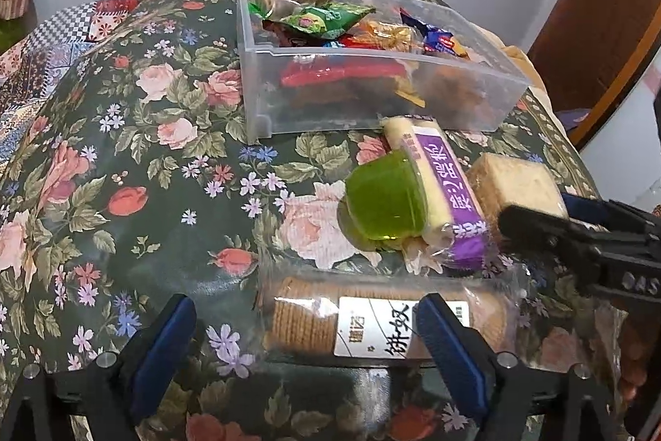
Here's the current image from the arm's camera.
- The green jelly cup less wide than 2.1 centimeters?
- no
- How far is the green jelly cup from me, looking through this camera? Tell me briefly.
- From the viewpoint of this photo, the green jelly cup is 14.6 centimeters away.
